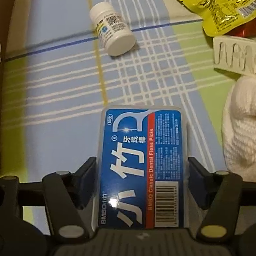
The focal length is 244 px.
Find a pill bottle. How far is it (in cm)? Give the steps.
Location: (112, 34)
Edge pixels: (97, 36), (124, 21)
Apparent size = √((124 − 97)² + (36 − 21)²) = 31 px
Real size ≈ 2.5 cm
Depth = focal length × real size ÷ apparent size = 244 × 2.5 ÷ 31 = 19.7 cm
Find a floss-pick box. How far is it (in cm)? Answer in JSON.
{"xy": [141, 170], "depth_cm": 12.8}
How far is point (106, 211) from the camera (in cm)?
11.8
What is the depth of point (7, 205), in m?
0.067
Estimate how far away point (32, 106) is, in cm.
17.7
